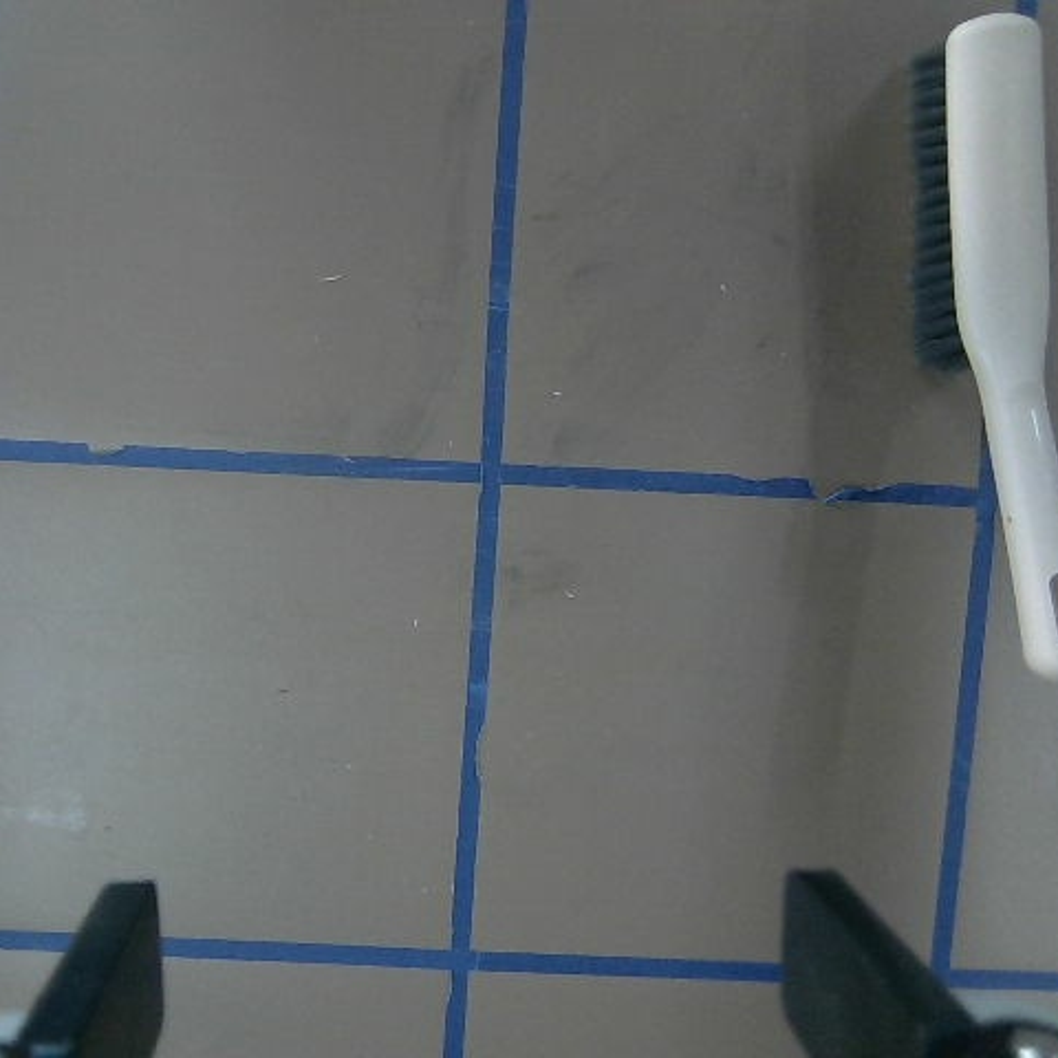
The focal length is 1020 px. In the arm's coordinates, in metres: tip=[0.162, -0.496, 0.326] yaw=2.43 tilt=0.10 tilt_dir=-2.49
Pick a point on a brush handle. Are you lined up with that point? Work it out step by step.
Brush handle: at (1050, 585)
Going straight down, the gripper lands at: (409, 646)
Offset right in the picture ≈ 0.254 m
Offset up in the picture ≈ 0.028 m
Picture right, in the arm's axes = (cos(yaw), sin(yaw)) = (cos(2.43), sin(2.43)) = (-0.757, 0.653)
Picture up, in the arm's axes = (-sin(yaw), cos(yaw)) = (-0.653, -0.757)
Move = offset right * picture right + offset up * picture up = 0.254 * (-0.757, 0.653) + 0.028 * (-0.653, -0.757) = (-0.211, 0.145) m
Target = tip + move = (0.162, -0.496) + (-0.211, 0.145) = (-0.049, -0.351) m
Length of the move = sqrt((-0.211)^2 + 0.145^2) = 0.256 m
Lined up (within 0.02 m)? 0.256 >= 0.02, so no
